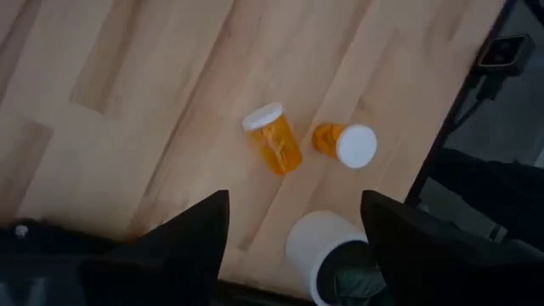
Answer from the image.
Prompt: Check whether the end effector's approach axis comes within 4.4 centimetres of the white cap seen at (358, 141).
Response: No

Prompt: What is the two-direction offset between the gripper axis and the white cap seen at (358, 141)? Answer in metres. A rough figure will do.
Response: right by 0.08 and down by 0.03

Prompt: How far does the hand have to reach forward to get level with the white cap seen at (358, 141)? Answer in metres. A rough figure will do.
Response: 0.17

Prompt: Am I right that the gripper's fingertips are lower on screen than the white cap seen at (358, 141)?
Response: Yes

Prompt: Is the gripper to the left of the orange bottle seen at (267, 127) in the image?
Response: No

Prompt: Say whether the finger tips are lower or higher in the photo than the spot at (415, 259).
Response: Higher

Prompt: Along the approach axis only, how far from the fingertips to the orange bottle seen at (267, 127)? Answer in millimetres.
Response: 168

